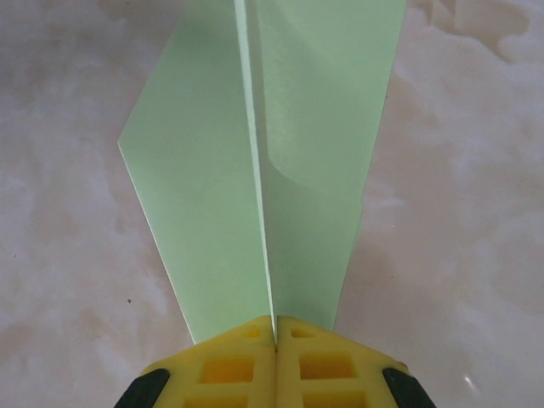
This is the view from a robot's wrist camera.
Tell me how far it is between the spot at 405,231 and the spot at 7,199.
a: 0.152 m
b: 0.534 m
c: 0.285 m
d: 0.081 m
a
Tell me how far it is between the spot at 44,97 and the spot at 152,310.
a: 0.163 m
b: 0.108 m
b
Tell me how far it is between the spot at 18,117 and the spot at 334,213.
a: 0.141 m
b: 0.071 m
a
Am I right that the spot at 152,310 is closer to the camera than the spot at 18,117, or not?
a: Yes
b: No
a
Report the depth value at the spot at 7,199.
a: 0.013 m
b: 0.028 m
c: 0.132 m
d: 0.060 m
c
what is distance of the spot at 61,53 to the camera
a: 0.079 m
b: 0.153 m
b
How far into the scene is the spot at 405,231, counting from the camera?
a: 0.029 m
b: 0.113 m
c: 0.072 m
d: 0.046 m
b
